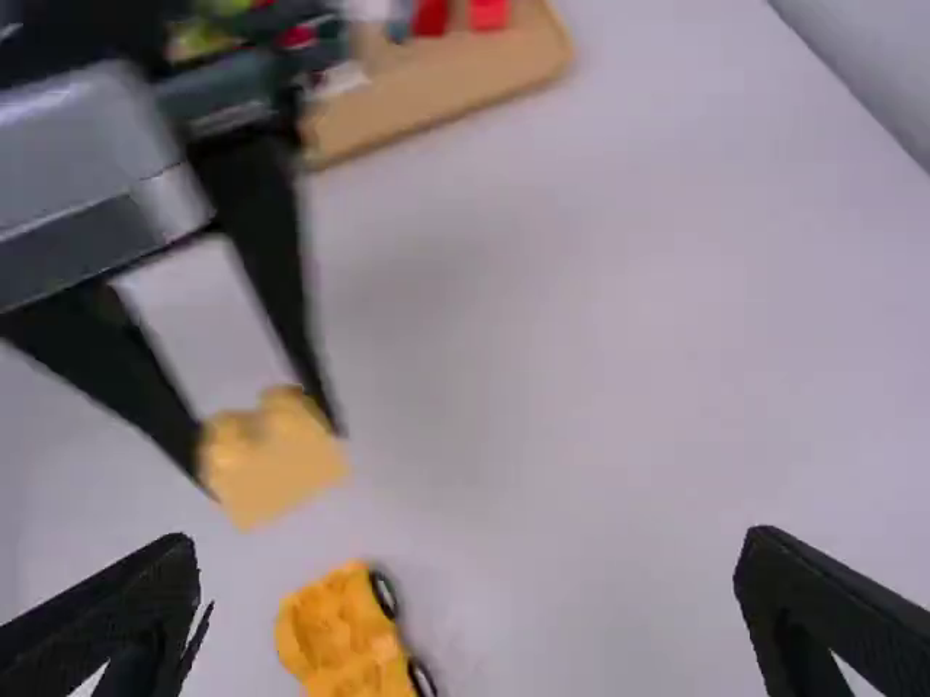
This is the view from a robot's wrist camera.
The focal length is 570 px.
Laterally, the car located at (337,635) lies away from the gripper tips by sixty-eight millimetres left.
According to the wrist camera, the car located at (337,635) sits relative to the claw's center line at one hundred eighty-six millimetres down.
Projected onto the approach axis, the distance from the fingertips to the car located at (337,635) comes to one hundred thirty millimetres.
